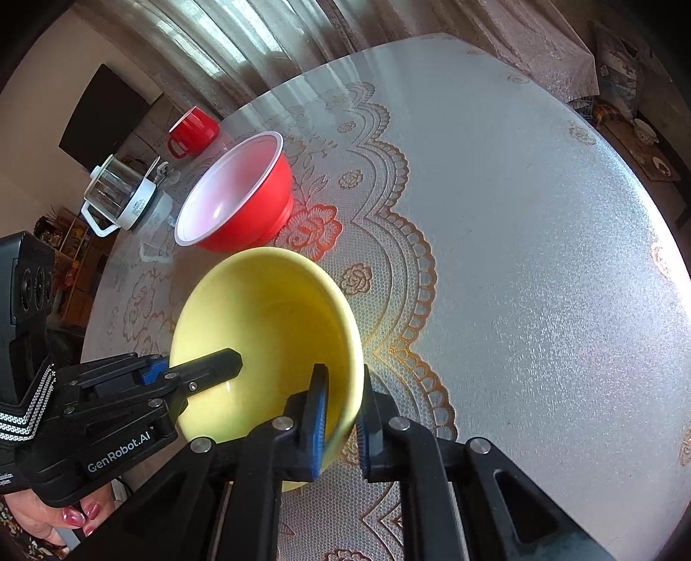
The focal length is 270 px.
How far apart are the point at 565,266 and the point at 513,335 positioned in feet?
0.171

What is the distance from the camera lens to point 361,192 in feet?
0.598

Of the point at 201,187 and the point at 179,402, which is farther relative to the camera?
the point at 201,187

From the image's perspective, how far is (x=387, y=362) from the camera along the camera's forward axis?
13.0 centimetres

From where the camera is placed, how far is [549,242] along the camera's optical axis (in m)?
0.112

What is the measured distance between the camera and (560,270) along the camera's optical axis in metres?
0.104

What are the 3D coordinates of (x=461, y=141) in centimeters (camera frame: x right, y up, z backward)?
(9.5, 12.4, -16.2)

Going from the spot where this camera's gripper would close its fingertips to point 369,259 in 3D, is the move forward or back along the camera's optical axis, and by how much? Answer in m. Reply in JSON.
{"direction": "forward", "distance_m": 0.029}

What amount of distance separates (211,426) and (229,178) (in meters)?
0.208

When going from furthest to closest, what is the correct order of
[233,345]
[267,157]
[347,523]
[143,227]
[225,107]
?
[225,107], [143,227], [267,157], [233,345], [347,523]

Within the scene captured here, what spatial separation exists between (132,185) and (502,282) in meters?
0.678

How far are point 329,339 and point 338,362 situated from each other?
13mm

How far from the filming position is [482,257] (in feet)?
0.419

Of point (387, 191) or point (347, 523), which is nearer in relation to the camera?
point (347, 523)

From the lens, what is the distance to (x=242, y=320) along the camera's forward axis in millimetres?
150

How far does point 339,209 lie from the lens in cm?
18.5

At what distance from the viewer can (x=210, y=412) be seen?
12.9cm

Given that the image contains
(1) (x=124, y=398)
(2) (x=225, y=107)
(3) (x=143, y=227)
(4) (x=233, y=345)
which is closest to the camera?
(1) (x=124, y=398)

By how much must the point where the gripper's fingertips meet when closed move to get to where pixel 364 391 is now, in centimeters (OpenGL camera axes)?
(0.8, 0.4, 3.6)

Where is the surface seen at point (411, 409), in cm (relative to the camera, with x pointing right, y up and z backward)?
(3.4, -5.2, -11.6)

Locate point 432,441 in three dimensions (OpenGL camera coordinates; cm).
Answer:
(2.7, -4.0, -6.5)

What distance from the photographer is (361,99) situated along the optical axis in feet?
0.806

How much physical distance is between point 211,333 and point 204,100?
1.828 meters

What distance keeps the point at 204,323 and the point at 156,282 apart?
216mm

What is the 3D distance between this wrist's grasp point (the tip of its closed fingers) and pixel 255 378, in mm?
55

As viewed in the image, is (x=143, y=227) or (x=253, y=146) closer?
(x=253, y=146)

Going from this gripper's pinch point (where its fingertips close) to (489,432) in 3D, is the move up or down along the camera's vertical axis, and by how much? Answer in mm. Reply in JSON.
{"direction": "down", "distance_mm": 23}
